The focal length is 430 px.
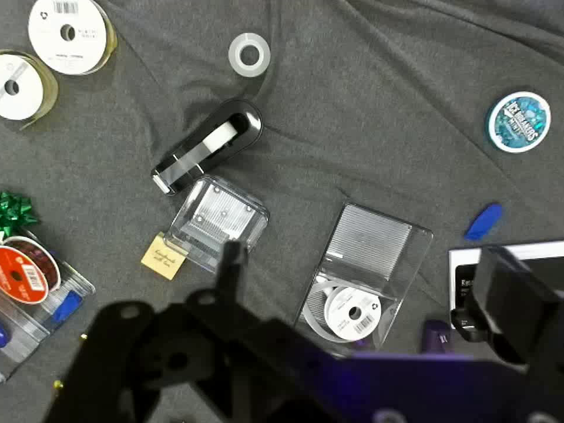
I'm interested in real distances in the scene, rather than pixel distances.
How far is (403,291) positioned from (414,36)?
1.113 ft

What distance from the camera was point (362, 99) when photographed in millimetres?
578

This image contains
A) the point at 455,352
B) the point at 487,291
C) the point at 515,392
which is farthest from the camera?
the point at 455,352

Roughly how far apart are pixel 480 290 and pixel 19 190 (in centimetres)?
66.4

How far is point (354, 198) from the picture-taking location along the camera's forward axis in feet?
2.00

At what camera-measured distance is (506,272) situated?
14.0cm

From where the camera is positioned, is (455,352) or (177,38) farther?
(455,352)

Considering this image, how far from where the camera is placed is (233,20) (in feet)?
1.85

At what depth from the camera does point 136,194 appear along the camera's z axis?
0.63 m

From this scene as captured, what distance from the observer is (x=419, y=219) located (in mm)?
612

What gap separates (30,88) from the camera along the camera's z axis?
57.0 centimetres

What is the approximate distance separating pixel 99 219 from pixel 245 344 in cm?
61.4

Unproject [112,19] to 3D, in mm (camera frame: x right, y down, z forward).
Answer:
(-221, -251, 567)

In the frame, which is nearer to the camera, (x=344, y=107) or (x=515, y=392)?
(x=515, y=392)

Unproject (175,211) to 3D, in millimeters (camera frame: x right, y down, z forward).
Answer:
(-156, 0, 636)

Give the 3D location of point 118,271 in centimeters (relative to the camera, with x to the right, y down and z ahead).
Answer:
(-25.0, 9.2, 66.5)

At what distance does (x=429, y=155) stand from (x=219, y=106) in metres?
0.29

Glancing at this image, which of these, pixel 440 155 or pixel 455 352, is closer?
pixel 440 155

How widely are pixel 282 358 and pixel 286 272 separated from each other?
1.846ft

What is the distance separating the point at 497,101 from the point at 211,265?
0.43 meters

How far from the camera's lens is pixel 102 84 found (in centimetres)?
59.2

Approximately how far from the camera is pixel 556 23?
53.6 cm

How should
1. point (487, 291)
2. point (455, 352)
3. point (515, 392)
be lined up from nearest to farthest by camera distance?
1. point (515, 392)
2. point (487, 291)
3. point (455, 352)
